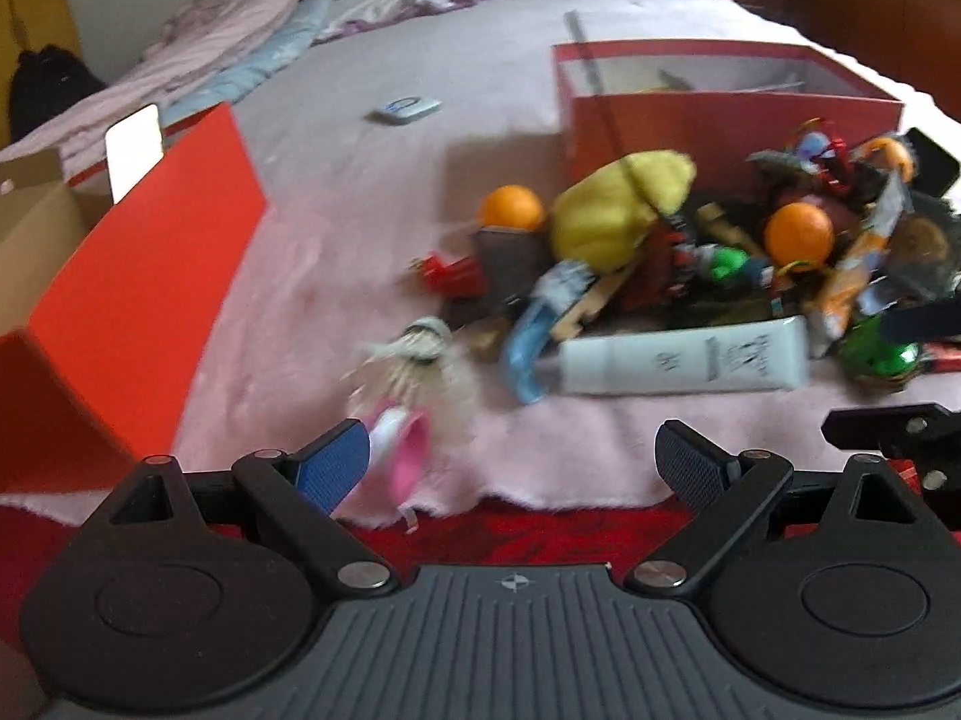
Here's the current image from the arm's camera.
1. Counting pixel columns from the left edge, does the red box at 718,120 come after the middle column? Format: JSON
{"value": "yes"}
2. If this photo were mirrored horizontally, which would appear on the right, the yellow plush or the tube? Format: JSON
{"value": "the yellow plush"}
3. Would a gripper entering from the left border of the photo reach the red box at 718,120 sooner than one entering from the right border? Format: JSON
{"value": "no"}
4. A card covers exactly one half of the image, right or left. Which half must it be if the tube is showing? Format: JSON
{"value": "left"}
5. For a loop over y counting up from 0 in top-left-origin pixel coordinates, which is reached first, the tube or the yellow plush? Format: JSON
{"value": "the yellow plush"}
